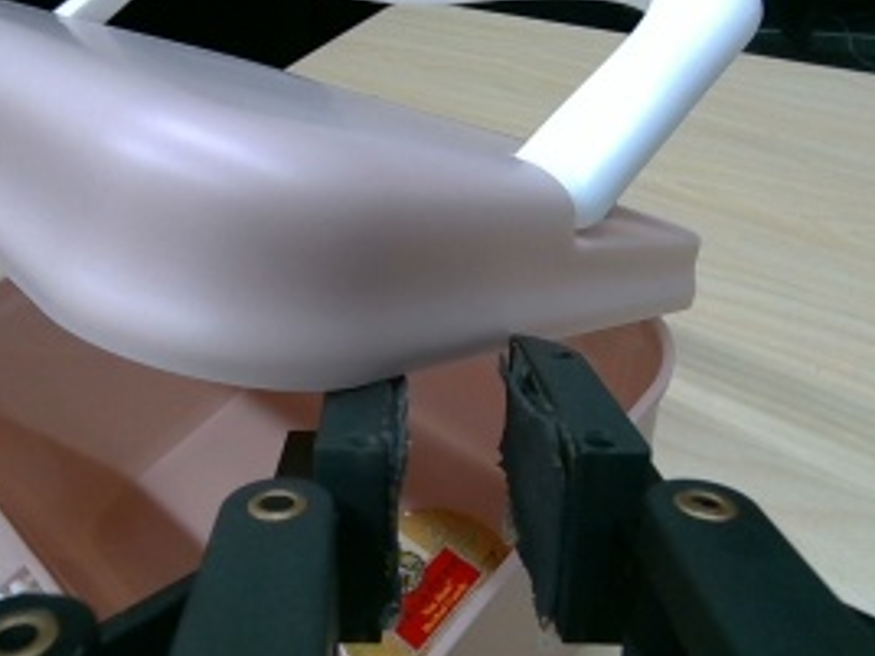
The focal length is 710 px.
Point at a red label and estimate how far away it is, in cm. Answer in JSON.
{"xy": [452, 576], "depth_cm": 25.4}
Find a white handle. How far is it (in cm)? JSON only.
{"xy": [595, 141], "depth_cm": 10.5}
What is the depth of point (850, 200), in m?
0.394
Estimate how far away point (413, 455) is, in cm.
31.9
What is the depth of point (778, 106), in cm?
47.0
